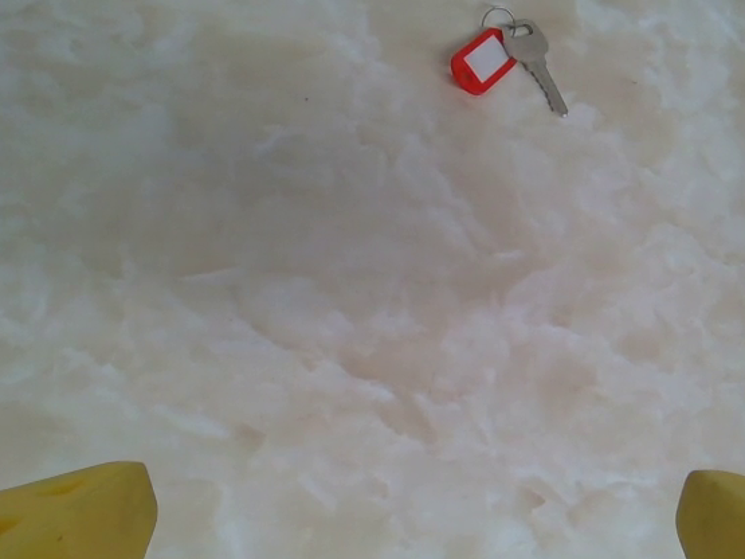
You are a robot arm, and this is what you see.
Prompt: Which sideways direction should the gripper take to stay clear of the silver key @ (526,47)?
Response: left

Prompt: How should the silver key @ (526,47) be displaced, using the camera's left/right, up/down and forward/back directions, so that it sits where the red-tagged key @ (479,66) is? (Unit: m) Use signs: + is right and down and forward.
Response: -0.025, 0.015, -0.012

